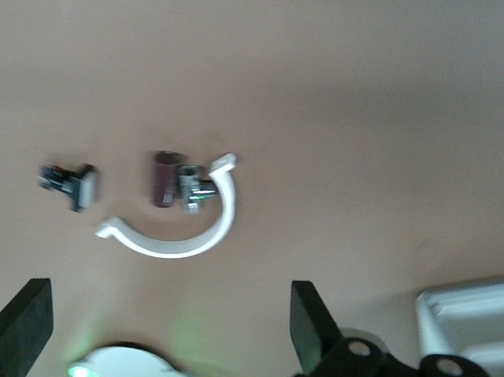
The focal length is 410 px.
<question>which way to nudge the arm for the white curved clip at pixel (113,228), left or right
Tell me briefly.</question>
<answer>The answer is left.</answer>
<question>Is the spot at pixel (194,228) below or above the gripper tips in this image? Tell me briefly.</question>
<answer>In the image, the spot at pixel (194,228) is above the gripper tips.</answer>
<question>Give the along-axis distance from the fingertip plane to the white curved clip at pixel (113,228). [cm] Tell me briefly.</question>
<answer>33.8 cm in the pointing direction.</answer>
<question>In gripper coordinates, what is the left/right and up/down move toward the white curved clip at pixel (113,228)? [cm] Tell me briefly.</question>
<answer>Go 9.5 cm left and 6.6 cm down.</answer>
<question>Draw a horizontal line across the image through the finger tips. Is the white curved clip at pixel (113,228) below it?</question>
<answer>No.</answer>
